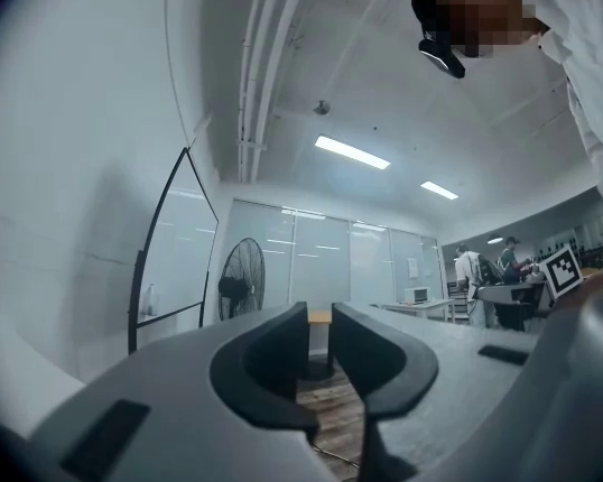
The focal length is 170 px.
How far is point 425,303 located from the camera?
2.49 m

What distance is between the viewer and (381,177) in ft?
11.82

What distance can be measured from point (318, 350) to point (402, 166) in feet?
13.73

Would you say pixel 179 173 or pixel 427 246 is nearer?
pixel 179 173

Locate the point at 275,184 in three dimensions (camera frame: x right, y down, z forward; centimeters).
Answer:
(-49.4, -102.5, 296.7)

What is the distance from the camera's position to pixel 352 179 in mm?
3576

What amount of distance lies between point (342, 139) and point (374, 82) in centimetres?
120.9

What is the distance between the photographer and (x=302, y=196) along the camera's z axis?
3087 mm

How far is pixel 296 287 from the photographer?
2.69 m

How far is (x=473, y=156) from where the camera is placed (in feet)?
8.14

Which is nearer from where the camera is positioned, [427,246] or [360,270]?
[360,270]

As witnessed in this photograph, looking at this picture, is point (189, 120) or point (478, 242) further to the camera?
point (478, 242)

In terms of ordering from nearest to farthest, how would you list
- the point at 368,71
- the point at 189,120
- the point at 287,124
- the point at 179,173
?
the point at 179,173, the point at 189,120, the point at 368,71, the point at 287,124

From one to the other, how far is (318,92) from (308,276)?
9.605ft

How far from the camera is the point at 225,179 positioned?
2.69m

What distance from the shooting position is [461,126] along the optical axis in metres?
1.94

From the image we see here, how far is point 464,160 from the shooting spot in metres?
2.69

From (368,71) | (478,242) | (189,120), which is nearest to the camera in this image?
(189,120)

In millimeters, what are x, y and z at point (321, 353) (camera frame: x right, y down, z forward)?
(282, 1867, 2538)

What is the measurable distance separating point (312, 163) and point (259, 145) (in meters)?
1.65

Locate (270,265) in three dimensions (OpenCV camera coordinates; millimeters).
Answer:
(-483, 379, 2650)

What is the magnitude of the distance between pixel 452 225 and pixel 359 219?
3.31 metres

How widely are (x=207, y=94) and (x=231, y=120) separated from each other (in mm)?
865
